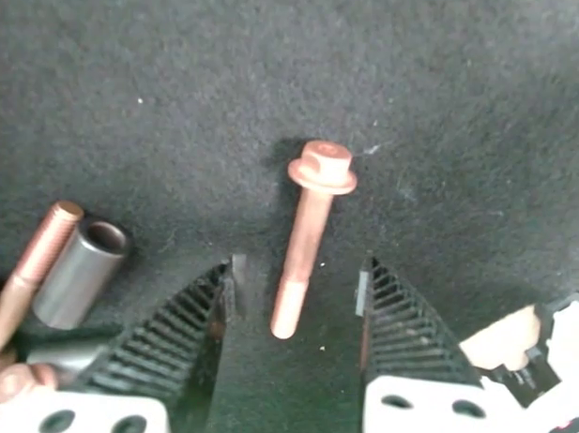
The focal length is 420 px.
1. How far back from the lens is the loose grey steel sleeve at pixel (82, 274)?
Estimated at 136 millimeters.
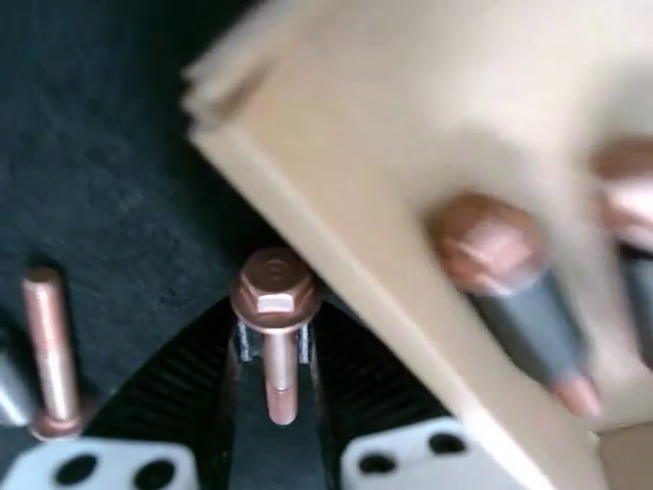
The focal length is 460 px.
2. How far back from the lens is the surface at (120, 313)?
Estimated at 152 millimeters.
